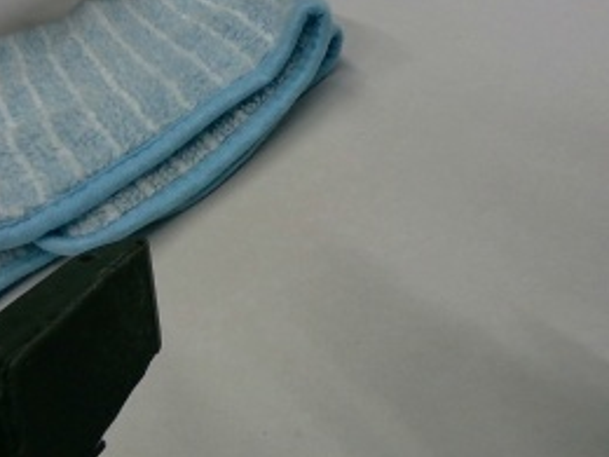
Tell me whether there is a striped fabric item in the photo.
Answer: Yes, there is a folded fabric item with stripes.
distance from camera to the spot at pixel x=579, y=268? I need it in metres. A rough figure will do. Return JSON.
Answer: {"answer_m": 0.13}
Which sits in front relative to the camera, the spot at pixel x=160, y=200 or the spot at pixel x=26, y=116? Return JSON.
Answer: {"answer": "spot at pixel x=160, y=200"}
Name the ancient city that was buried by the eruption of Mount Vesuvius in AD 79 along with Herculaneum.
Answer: The city was Pompeii.
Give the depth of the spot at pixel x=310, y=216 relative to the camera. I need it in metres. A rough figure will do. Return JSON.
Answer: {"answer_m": 0.17}
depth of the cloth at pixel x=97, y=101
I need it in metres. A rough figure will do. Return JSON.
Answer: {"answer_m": 0.21}
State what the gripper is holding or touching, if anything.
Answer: Nothing that can be clearly seen
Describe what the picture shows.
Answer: A folded light blue towel with white stripes and blue edging lies on a plain pale surface, with a dark gripper finger at the lower left.
